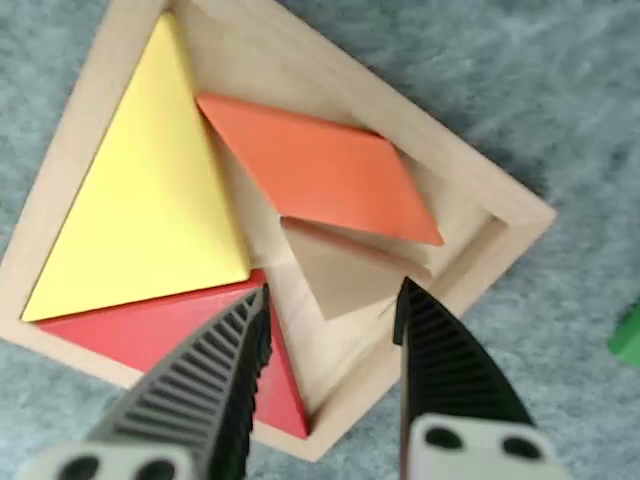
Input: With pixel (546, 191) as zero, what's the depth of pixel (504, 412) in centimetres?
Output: -5.3
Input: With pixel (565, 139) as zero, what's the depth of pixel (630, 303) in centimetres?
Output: 2.8
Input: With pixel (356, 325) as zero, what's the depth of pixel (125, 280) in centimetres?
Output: -2.0
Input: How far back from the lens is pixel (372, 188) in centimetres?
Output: 12.0
